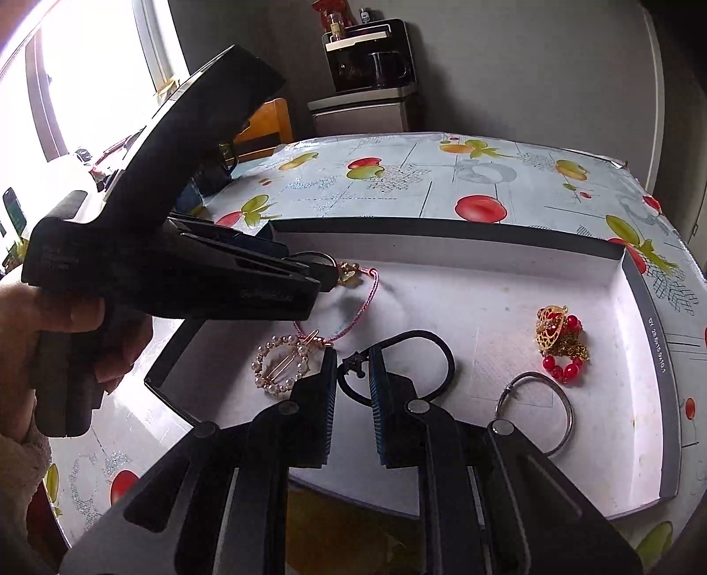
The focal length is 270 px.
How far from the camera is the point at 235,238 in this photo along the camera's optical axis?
0.175 meters

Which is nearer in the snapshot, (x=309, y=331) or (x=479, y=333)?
(x=479, y=333)

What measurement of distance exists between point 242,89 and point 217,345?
0.559ft

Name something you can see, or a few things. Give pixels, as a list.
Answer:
- black ring (424,341)

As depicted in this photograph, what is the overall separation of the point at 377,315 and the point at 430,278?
48mm

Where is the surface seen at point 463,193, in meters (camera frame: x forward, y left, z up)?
(0.273, -0.127, 0.108)

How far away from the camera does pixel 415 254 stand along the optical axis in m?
0.197

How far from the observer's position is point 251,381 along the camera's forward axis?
0.530 ft

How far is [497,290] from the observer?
0.167 m

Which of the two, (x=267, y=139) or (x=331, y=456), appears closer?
(x=331, y=456)

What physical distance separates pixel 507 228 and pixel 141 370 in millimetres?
321

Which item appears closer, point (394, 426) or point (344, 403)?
point (394, 426)

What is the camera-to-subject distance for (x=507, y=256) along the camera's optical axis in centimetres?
16.7

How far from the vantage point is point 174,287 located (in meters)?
0.073

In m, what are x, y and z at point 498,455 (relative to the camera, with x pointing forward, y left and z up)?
(0.053, -0.038, -0.043)

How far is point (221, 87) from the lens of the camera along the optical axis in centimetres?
6.6

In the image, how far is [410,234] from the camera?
0.618 ft

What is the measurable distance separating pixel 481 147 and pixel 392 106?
24.40 inches
